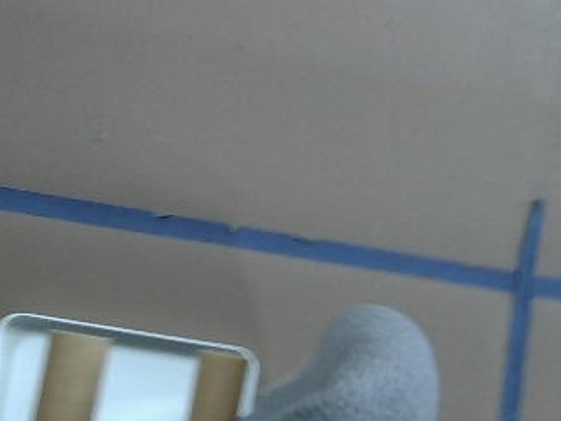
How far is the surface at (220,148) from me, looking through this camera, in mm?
349

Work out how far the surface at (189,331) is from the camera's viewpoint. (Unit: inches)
13.2

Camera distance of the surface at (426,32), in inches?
14.9

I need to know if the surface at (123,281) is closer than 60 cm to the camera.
yep

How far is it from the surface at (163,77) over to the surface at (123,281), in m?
0.090

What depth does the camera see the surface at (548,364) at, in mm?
367

